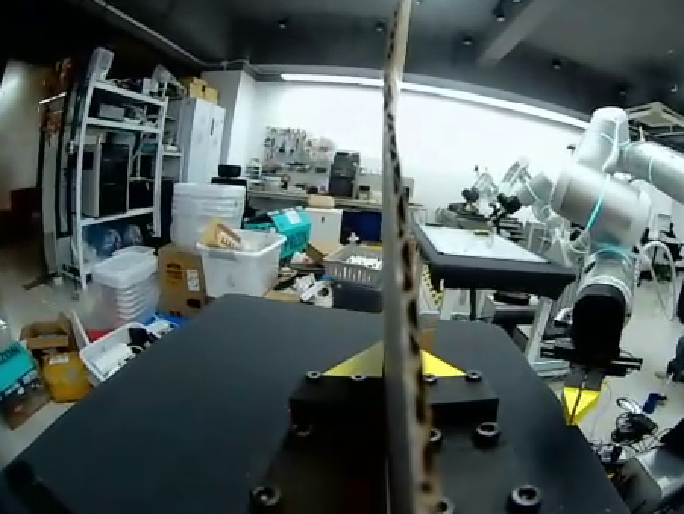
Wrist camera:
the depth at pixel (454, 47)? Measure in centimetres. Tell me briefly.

About 378 cm from the camera.

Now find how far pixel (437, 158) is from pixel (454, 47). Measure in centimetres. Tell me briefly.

Roughly 180 cm.

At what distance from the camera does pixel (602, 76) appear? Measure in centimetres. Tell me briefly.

Somewhere near 322 cm.

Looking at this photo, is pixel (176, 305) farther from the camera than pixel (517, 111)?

No

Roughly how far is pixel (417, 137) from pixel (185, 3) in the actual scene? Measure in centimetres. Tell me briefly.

It's about 401 cm.

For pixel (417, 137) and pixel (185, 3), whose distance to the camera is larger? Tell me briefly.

I think pixel (417, 137).

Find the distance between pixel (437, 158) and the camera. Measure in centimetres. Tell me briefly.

469 cm or so.

